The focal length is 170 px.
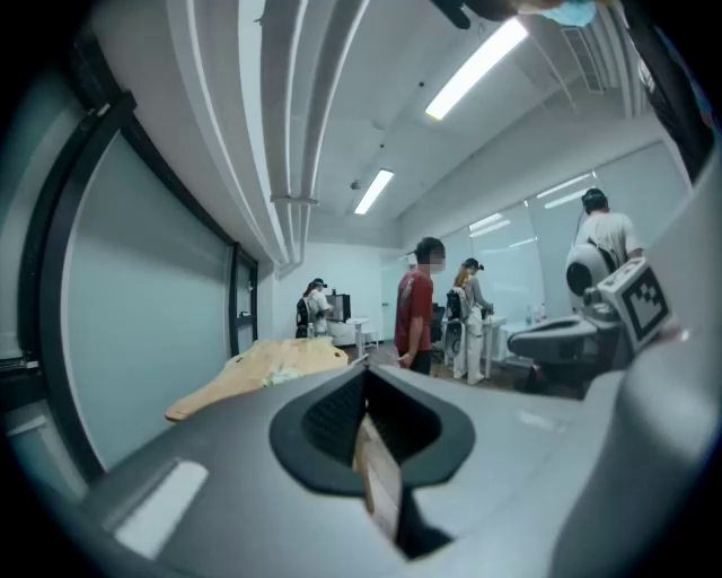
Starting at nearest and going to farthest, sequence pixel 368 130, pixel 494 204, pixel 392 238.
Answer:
pixel 368 130 < pixel 494 204 < pixel 392 238

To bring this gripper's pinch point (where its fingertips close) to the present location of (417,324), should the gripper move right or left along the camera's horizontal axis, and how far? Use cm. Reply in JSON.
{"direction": "right", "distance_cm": 35.2}

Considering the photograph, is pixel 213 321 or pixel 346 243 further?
pixel 346 243

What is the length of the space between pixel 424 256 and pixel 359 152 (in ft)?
7.211

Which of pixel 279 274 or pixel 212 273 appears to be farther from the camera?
pixel 279 274

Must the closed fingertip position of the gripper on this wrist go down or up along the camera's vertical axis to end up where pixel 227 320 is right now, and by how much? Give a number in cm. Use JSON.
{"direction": "down", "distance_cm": 32.1}

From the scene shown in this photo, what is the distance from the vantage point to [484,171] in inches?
90.21

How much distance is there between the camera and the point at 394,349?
3.559m

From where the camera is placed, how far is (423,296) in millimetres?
1126

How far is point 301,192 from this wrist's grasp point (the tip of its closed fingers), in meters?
1.496

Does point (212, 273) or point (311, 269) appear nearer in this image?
point (212, 273)

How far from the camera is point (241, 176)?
937 mm

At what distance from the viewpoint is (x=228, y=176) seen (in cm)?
74.3

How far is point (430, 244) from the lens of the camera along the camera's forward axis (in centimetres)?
122.8

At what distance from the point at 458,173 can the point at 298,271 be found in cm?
398.5

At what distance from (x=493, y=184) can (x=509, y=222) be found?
2.413ft

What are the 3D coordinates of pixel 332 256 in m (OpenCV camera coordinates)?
(-0.756, -0.646, 3.958)

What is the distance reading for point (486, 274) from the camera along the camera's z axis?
2.530 metres

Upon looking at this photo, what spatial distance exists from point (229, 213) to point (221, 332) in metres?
1.134

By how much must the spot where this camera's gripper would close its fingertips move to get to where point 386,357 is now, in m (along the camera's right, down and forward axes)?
(0.422, 1.362, 2.987)

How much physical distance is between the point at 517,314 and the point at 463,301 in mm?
1196

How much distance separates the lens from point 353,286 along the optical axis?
159.46 inches

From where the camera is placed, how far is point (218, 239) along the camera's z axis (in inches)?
50.38

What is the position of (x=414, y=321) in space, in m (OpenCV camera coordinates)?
(0.340, 0.251, 1.101)

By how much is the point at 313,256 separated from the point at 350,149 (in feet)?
7.711

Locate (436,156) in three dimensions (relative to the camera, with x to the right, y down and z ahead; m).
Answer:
(1.249, -2.219, 2.409)

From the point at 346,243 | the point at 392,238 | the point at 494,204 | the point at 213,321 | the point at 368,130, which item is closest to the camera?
the point at 213,321
